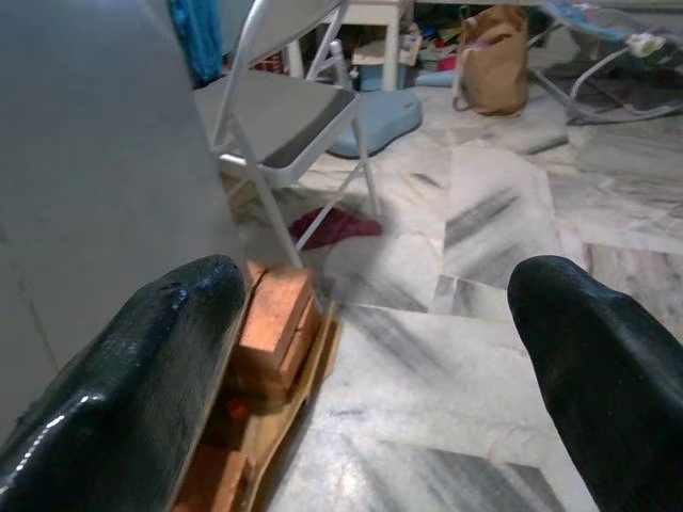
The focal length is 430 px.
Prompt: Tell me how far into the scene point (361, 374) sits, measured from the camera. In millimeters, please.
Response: 890 millimeters

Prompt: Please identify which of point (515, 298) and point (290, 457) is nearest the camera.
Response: point (515, 298)

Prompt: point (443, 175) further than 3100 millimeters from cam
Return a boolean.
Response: false

